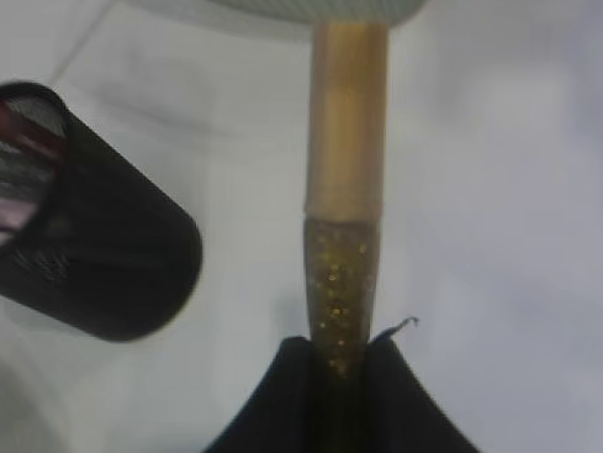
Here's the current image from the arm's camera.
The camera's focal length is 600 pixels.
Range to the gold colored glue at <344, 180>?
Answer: 0.095 m
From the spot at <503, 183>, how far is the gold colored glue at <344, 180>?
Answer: 0.206 m
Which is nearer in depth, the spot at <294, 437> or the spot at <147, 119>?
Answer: The spot at <294, 437>
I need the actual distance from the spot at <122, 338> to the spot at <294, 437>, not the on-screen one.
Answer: 0.245 m
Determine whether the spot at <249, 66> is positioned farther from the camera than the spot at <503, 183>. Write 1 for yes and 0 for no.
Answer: 1
